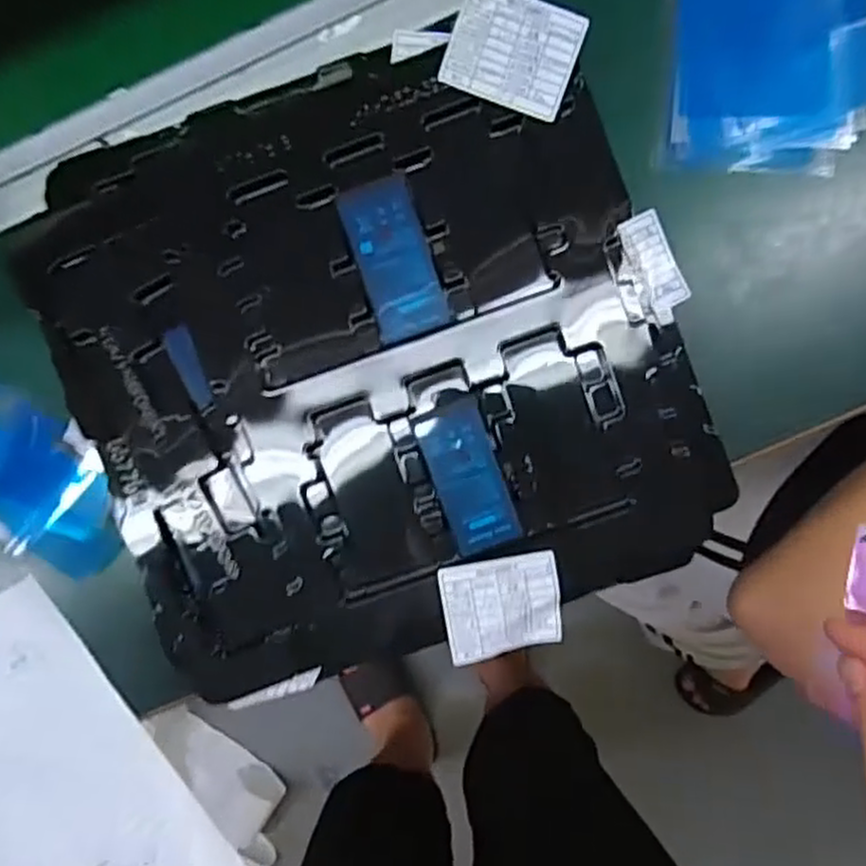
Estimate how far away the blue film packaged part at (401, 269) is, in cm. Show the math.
Opposite edges: (367, 183), (420, 335)
Real size ≈ 8.0 cm
Size in the image = √((420 − 367)² + (335 − 183)²) = 161 px
Focal length ≈ 760 px
Distance from the camera = focal length × real size ÷ size in the image = 760 × 8.0 ÷ 161 = 37.8 cm
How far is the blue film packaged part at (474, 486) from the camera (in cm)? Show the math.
Opposite edges: (441, 403), (494, 548)
Real size ≈ 7.9 cm
Size in the image = √((494 − 441)² + (548 − 403)²) = 154 px
Distance from the camera = focal length × real size ÷ size in the image = 760 × 7.9 ÷ 154 = 39.0 cm
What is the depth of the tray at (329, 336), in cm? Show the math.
Opposite edges: (238, 102), (439, 643)
Real size ≈ 31.0 cm
Size in the image = √((439 − 238)² + (643 − 102)²) = 577 px
Distance from the camera = focal length × real size ÷ size in the image = 760 × 31.0 ÷ 577 = 40.8 cm
